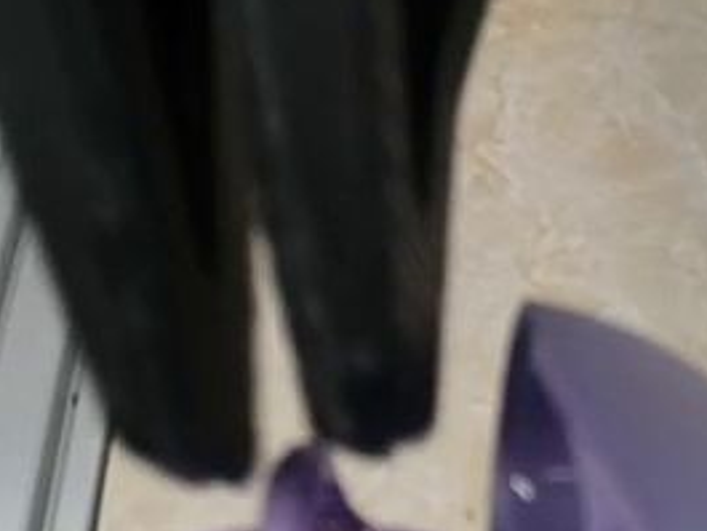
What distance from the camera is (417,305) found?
8.7 centimetres

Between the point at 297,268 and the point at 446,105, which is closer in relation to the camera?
the point at 297,268

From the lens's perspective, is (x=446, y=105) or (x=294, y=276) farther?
(x=446, y=105)

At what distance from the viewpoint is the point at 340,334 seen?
82 mm

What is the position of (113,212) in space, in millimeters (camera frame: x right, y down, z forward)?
(-15, -3, 84)

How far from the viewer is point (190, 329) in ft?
0.285

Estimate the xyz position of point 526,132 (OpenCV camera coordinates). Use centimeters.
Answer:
(6.2, -4.7, 48.0)

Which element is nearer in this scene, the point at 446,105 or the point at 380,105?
the point at 380,105

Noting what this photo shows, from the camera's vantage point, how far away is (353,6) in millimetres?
81

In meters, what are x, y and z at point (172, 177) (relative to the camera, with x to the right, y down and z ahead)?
(-0.012, -0.006, 0.089)

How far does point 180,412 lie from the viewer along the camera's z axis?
0.279 feet

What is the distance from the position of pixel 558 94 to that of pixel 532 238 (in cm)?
7.1

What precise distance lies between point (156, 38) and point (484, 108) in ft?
1.336

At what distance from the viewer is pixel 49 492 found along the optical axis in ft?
1.303

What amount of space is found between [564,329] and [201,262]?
3.0 centimetres

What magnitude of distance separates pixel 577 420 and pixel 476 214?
36.6cm

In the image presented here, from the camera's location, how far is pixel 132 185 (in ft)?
0.276

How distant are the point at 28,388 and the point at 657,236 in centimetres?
20.9

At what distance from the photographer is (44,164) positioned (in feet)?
0.278

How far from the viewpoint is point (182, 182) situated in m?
0.091

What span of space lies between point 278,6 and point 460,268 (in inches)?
14.27
